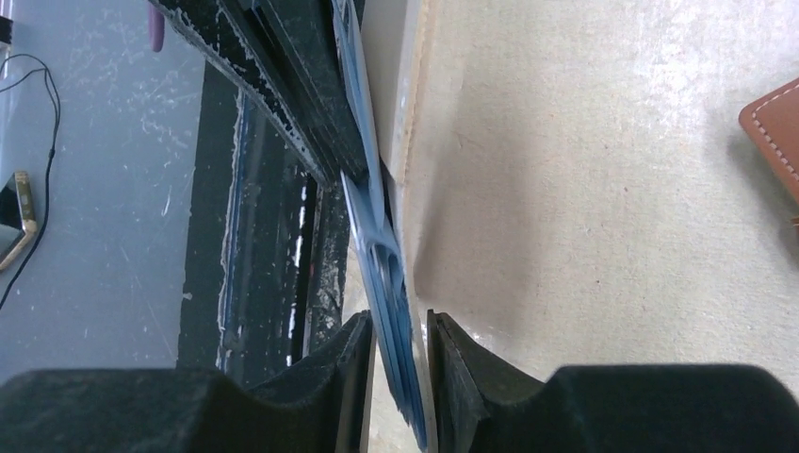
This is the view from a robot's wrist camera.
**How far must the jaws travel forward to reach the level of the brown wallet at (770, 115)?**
3.4 cm.

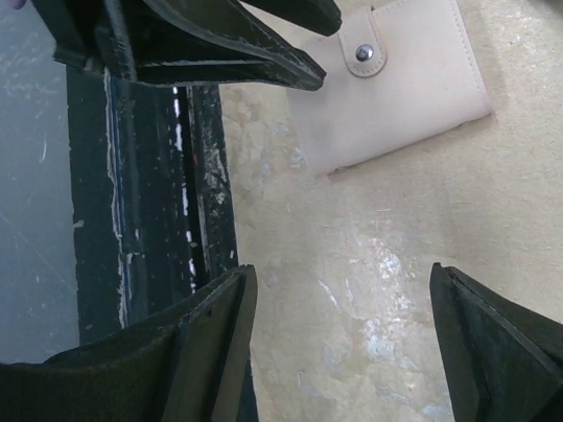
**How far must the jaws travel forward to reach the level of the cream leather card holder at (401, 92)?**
11.3 cm.

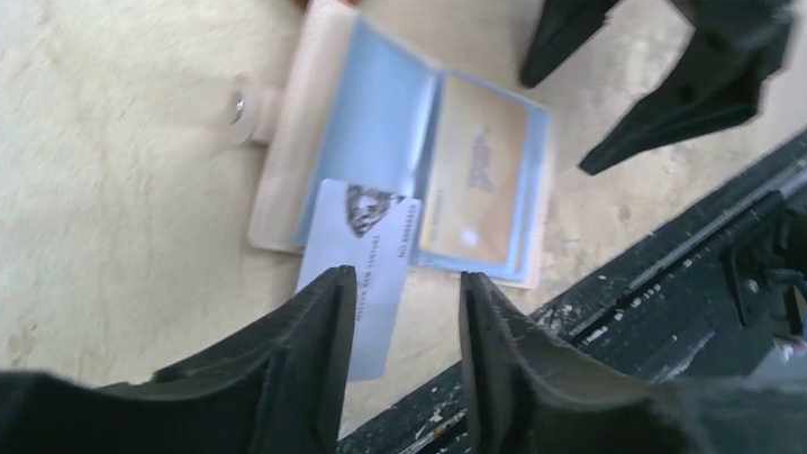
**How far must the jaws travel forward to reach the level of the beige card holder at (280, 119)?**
7.5 cm.

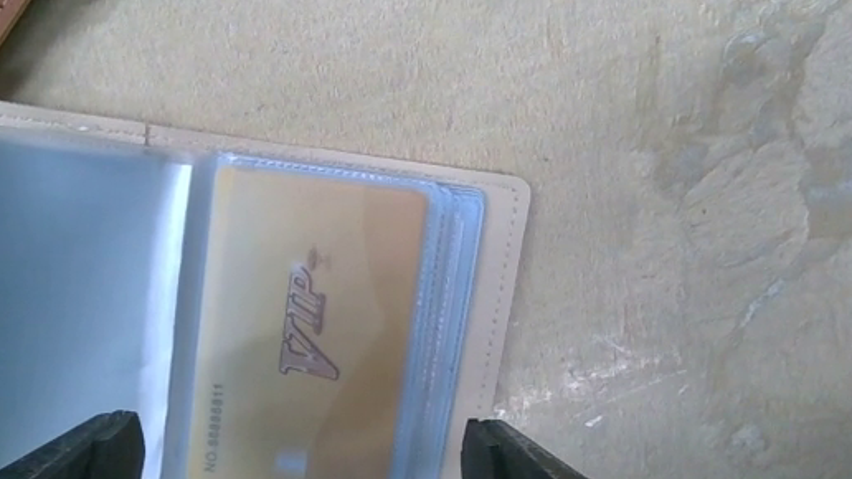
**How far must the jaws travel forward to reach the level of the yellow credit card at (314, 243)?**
5.3 cm.

